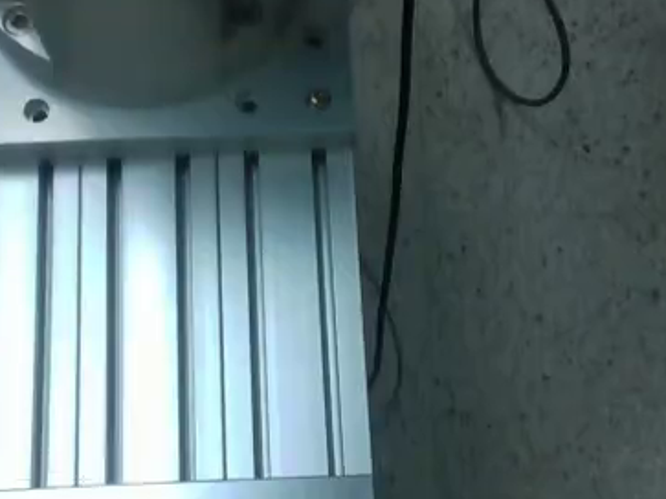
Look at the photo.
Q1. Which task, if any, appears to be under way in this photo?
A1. No task is clearly under way, as the photo just shows a metal plate and cabling on a speckled surface.

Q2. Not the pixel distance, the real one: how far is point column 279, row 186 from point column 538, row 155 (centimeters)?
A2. around 90 cm

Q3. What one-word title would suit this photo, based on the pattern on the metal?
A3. Grooves

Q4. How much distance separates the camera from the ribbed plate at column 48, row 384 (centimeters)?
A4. around 46 cm

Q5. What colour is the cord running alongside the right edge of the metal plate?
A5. The cord is black.

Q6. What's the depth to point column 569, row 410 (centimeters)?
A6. around 125 cm

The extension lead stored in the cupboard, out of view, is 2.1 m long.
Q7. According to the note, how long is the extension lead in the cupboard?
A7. The extension lead is 2.1 m long.

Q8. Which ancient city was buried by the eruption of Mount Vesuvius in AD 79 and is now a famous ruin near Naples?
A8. The city was Pompeii.

